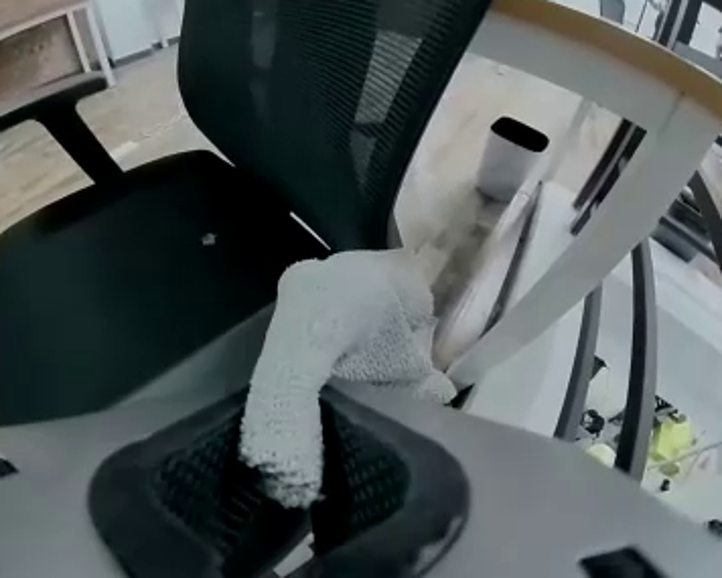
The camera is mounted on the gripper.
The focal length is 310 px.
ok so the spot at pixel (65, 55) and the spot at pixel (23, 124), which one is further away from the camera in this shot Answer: Of the pair the spot at pixel (65, 55) and the spot at pixel (23, 124), the one farther out is the spot at pixel (65, 55).
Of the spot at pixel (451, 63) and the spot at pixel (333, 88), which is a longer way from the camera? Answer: In terms of distance to the camera, between the spot at pixel (451, 63) and the spot at pixel (333, 88) the larger belongs to the spot at pixel (333, 88).
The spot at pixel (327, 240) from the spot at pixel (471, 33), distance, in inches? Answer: The straight-line distance between the spot at pixel (327, 240) and the spot at pixel (471, 33) is 9.1 inches.
